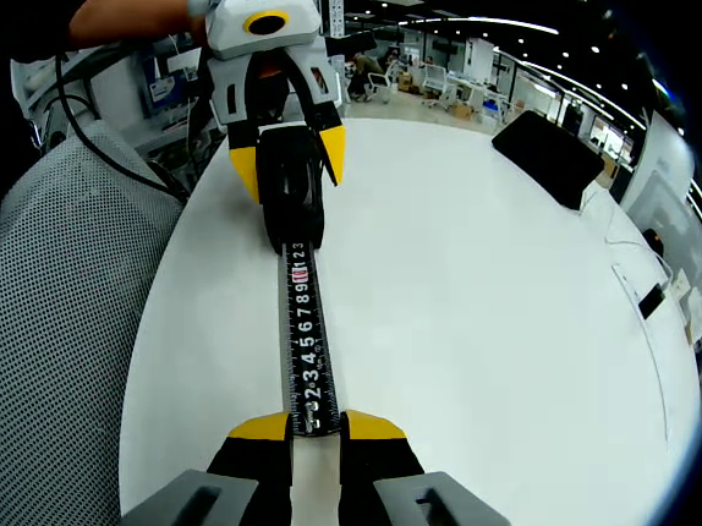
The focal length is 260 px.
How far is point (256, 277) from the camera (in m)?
0.193
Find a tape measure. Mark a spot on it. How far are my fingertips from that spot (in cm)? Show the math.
Where the fingertips would meet: pixel (324, 403), depth ≈ 12.5 cm
Tape measure: pixel (310, 374), depth ≈ 13.3 cm
Forward = object depth - fingertip depth = 13.3 - 12.5 = 0.8 cm
Right of the fingertips ≈ -0.7 cm
Down from the fingertips ≈ -1.4 cm
Straight-line distance = √(forward² + right² + down²) = √(0.8² + (-0.7)² + (-1.4)²) = 1.8 cm
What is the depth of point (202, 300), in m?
0.181
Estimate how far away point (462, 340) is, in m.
0.152
